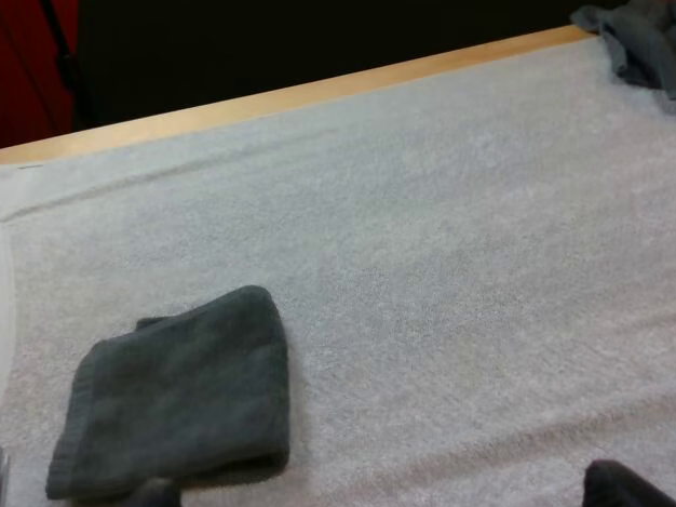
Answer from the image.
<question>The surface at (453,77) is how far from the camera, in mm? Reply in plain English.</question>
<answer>Measured from the camera, the surface at (453,77) is 748 mm away.</answer>
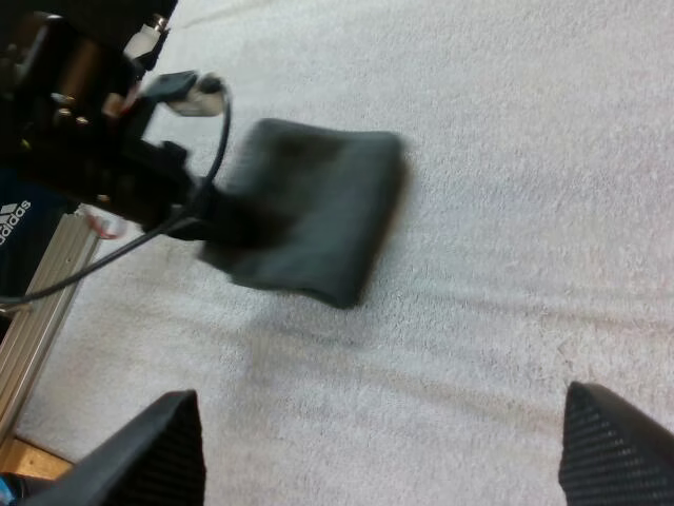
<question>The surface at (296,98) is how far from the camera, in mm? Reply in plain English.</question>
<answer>Measured from the camera, the surface at (296,98) is 679 mm away.</answer>
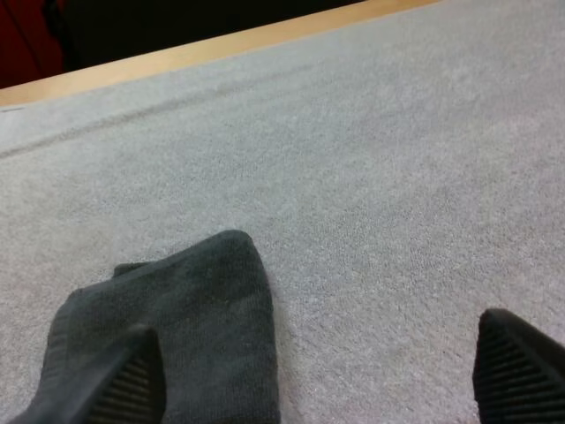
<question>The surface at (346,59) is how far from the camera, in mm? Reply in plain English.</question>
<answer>Measured from the camera, the surface at (346,59) is 547 mm away.</answer>
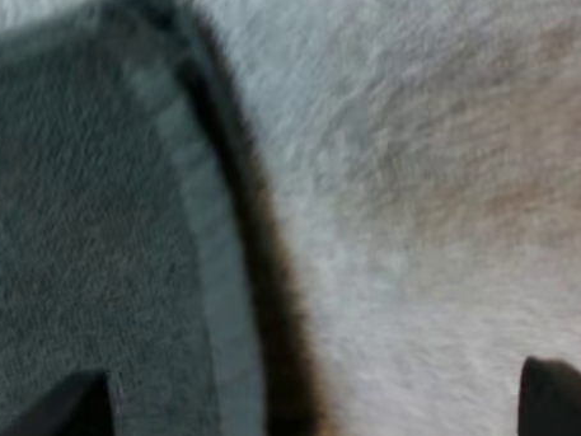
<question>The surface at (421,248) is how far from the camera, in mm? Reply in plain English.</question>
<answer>Measured from the camera, the surface at (421,248) is 185 mm away.</answer>
